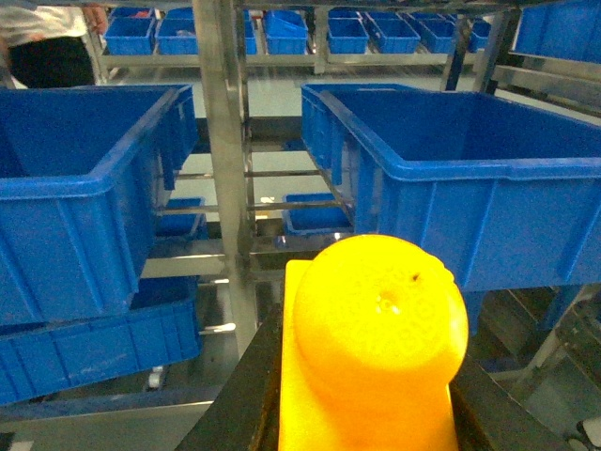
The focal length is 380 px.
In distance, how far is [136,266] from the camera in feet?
1.50

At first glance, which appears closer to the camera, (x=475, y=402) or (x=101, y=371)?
(x=475, y=402)

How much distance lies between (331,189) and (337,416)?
76.2cm

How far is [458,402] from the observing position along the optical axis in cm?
6.7

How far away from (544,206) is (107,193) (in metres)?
0.46

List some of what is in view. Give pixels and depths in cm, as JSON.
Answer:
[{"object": "yellow block", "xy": [376, 352], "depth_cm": 5.9}, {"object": "open blue crate", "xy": [460, 179], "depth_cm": 37.7}]

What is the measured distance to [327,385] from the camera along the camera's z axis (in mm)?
65

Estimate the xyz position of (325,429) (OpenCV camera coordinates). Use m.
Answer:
(0.003, 0.033, 0.065)

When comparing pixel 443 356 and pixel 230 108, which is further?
pixel 230 108

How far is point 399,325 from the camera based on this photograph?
0.201 feet

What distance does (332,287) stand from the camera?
6.5 cm

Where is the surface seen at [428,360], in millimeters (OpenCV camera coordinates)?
(19, 20, 60)

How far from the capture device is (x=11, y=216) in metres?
0.34

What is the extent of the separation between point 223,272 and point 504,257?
14.89 inches

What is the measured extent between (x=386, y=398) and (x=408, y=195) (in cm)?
33.8

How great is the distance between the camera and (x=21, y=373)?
0.75m

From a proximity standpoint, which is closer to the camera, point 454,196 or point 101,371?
point 454,196

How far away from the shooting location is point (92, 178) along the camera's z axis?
1.097ft
